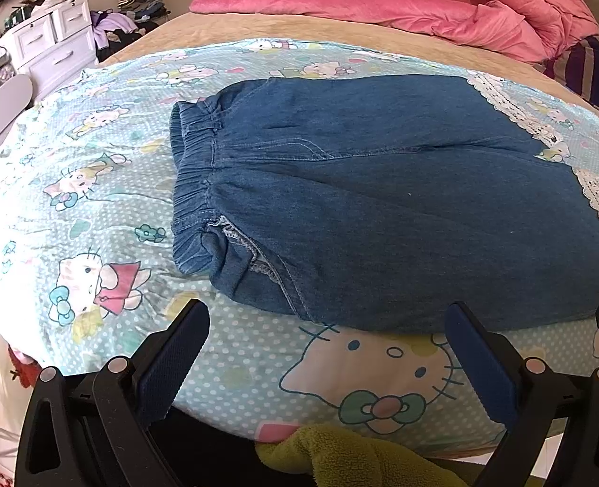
### Point to the cartoon sheet, then give the depth in meters.
(x=94, y=196), 0.25 metres

